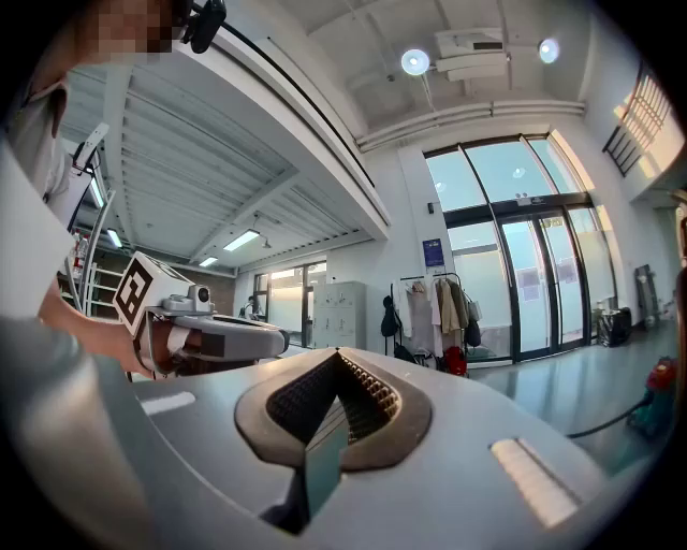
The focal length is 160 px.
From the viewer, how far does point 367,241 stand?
10.486 ft

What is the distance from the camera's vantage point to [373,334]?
2775 mm

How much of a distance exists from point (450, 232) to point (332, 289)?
7.954ft

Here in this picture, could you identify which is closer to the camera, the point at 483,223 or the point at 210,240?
the point at 483,223

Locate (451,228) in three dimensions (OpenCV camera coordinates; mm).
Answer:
(1999, -750, 2566)

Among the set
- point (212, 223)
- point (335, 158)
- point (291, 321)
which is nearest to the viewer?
point (335, 158)

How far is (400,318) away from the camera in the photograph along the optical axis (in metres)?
2.153

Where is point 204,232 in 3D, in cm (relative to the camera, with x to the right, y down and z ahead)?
(-327.8, -90.0, 321.7)

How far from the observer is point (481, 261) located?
2.210 meters

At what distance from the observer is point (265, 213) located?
8.738ft

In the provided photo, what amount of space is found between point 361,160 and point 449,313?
359.8 cm

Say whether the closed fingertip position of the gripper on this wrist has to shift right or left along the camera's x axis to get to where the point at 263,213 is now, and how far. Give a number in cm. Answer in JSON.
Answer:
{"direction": "left", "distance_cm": 136.1}

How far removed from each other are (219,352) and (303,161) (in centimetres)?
169.9

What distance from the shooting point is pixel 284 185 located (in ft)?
5.929

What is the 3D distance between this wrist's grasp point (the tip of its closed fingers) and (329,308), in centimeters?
299.3

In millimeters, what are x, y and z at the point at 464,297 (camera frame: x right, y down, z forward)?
(1589, 349, 1788)

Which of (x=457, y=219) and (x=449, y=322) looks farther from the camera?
(x=457, y=219)

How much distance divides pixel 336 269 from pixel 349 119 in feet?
11.133

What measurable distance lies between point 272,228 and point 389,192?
2.511 meters

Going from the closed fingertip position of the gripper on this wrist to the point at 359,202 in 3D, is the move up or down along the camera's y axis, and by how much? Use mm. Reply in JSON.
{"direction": "up", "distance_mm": 912}

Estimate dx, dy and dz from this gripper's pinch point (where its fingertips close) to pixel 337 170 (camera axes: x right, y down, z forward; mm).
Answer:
(-24, -1134, 1504)

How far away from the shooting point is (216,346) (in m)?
0.115

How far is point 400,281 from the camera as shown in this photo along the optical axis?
2417 mm

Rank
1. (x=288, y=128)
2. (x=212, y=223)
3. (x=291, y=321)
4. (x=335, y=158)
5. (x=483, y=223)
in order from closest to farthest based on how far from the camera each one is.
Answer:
(x=288, y=128) → (x=335, y=158) → (x=483, y=223) → (x=212, y=223) → (x=291, y=321)

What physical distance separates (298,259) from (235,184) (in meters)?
2.652

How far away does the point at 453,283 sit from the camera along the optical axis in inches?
75.74
